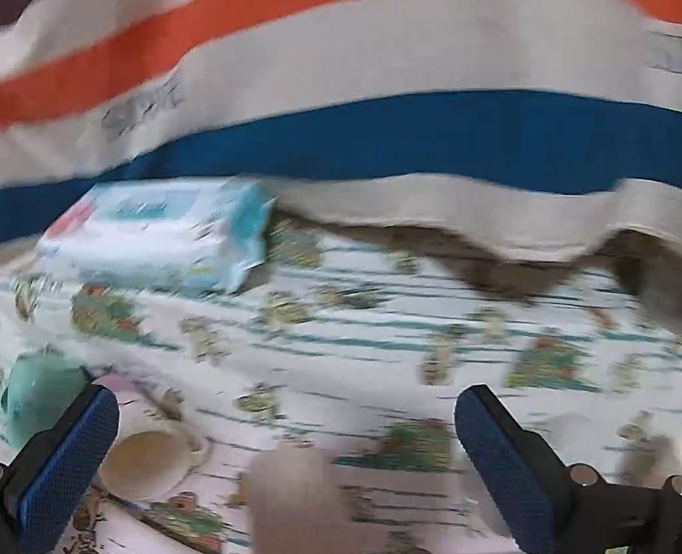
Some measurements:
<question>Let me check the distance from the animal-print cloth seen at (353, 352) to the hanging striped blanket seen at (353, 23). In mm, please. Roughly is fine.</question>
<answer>248 mm</answer>
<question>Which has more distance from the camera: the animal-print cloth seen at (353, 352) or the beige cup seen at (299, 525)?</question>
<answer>The animal-print cloth</answer>
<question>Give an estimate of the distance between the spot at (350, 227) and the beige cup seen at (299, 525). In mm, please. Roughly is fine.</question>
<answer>282 mm</answer>
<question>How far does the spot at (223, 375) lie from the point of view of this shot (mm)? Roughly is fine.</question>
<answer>342 mm</answer>
